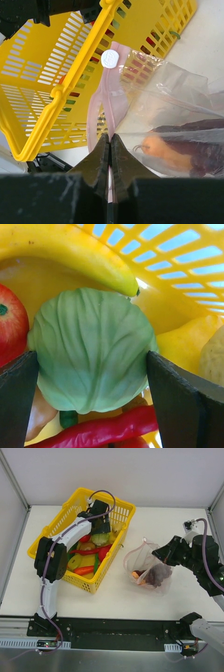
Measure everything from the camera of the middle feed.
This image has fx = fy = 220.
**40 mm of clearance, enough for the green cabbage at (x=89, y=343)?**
No

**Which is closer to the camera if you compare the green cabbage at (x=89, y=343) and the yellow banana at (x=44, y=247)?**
The green cabbage

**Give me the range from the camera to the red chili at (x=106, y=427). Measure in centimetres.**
About 19.7 cm

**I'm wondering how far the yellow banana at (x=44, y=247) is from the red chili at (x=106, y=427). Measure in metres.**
About 0.163 m

